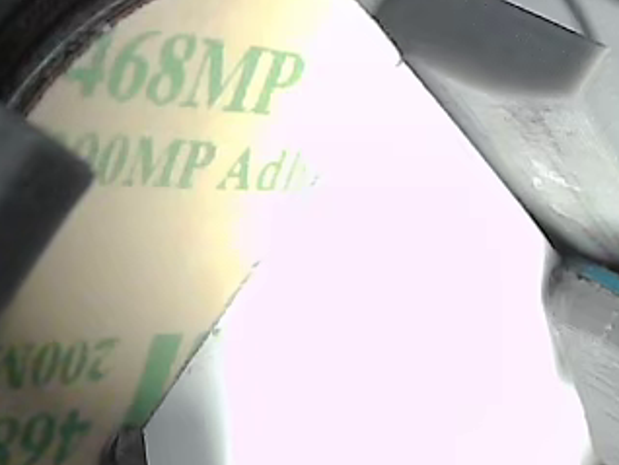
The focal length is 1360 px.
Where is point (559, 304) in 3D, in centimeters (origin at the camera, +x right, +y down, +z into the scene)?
(2.9, 0.8, 15.2)

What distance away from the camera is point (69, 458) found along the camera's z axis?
0.348 ft

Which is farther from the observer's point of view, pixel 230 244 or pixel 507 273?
pixel 507 273

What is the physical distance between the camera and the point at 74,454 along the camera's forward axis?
0.11m

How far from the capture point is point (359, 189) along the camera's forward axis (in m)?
0.12

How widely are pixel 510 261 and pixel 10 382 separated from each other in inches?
2.65

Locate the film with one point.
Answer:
[78,312]

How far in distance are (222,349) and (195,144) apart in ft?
0.07

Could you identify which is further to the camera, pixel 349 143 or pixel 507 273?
pixel 507 273

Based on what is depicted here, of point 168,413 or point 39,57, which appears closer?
point 39,57

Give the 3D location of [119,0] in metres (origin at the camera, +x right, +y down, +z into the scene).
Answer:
(-0.013, -0.016, 0.090)

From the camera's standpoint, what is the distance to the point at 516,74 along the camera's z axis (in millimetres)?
112

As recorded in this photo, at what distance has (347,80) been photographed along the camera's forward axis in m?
0.11

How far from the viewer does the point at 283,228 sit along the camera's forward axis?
0.376ft

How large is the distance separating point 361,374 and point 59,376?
42mm

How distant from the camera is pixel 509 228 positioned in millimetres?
144

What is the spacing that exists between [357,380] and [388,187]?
2.2 cm

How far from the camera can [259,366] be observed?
4.78 inches
